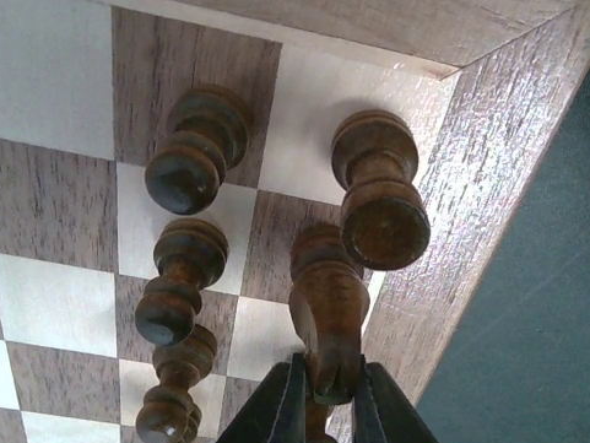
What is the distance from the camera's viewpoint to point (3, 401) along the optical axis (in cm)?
14.9

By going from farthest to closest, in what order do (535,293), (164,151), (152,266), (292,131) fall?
(535,293)
(152,266)
(292,131)
(164,151)

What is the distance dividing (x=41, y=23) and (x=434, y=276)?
94 mm

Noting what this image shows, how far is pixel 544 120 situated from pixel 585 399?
129 mm

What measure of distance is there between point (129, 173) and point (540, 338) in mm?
134

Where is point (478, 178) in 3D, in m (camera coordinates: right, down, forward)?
(0.038, -0.009, 0.097)

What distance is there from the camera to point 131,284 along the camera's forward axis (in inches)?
4.68

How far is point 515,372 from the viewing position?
162 mm

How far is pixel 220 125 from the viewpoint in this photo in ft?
0.28

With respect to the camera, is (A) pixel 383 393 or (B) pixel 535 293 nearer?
(A) pixel 383 393

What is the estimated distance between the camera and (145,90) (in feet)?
0.30

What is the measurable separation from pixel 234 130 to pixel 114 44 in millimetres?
26

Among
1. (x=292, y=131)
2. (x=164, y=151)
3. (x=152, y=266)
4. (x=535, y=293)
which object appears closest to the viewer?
(x=164, y=151)

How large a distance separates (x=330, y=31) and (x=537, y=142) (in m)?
0.05

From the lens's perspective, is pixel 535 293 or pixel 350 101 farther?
pixel 535 293

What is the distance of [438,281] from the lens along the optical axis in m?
0.11

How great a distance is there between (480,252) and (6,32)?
0.339ft

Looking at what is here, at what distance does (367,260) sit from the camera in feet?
0.23

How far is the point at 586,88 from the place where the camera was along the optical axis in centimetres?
10.8

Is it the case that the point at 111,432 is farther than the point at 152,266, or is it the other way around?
the point at 111,432

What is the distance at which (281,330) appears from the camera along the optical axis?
125mm

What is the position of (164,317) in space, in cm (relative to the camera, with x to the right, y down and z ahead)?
(-2.3, 1.7, 8.9)

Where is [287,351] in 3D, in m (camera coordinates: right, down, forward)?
(-0.002, 0.035, 0.129)
